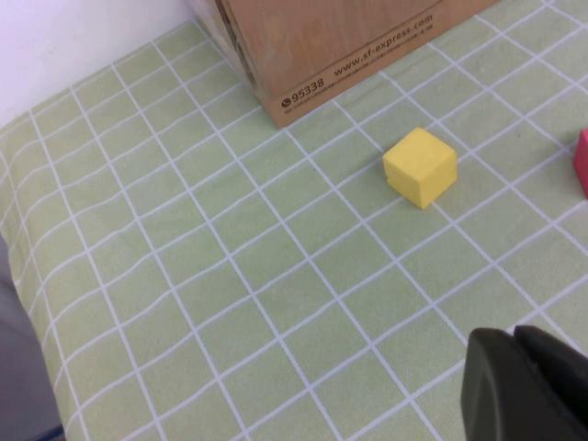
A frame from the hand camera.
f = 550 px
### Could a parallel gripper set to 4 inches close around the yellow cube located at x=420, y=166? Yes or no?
yes

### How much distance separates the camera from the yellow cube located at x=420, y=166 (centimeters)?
38.1

